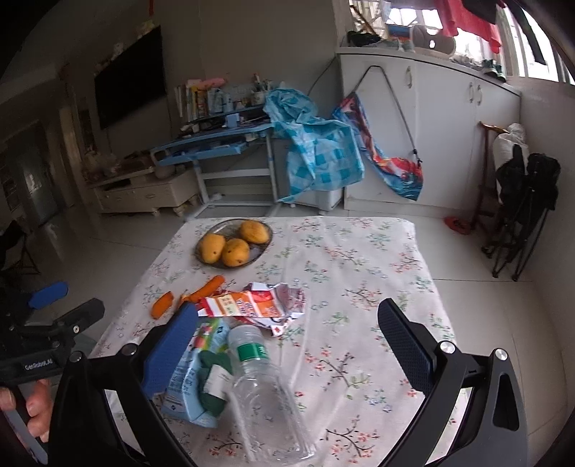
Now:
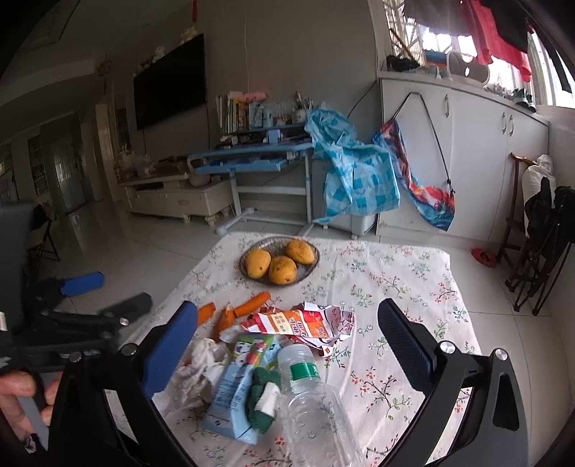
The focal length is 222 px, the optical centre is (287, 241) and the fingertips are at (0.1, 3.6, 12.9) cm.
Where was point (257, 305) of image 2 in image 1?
[212, 290]
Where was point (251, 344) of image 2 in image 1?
[199, 328]
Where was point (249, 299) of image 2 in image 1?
[204, 284]
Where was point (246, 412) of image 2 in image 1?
[198, 396]
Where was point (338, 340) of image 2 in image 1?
[290, 319]
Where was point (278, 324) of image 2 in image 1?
[225, 307]
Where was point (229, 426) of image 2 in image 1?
[183, 410]
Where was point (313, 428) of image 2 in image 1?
[270, 410]
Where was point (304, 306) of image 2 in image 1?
[252, 286]
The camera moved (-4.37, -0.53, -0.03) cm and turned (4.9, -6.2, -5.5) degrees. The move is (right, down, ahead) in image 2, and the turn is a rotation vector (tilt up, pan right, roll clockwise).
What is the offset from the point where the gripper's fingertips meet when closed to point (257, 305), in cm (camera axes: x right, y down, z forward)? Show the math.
Same point in image 1: (212, 290)
Lens distortion: too large to triangulate
Depth by eye ≈ 33.1 cm
Right of the camera ≈ -4.6 cm
Down from the camera ≈ 10.0 cm
Offset = (right, down, depth) − fingertips = (-4.6, 10.0, 33.1) − (0.1, 3.6, 12.9) = (-4.7, 6.4, 20.2) cm
Would the fingertips close on that exact spot? no
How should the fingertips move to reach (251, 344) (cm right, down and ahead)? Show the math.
Same point in image 1: (199, 328)
Lens distortion: too large to triangulate
Depth by eye ≈ 21.6 cm
Right of the camera ≈ -3.9 cm
Down from the camera ≈ 11.0 cm
Offset = (right, down, depth) − fingertips = (-3.9, 11.0, 21.6) − (0.1, 3.6, 12.9) = (-4.0, 7.4, 8.7) cm
Would the fingertips close on that exact spot? no
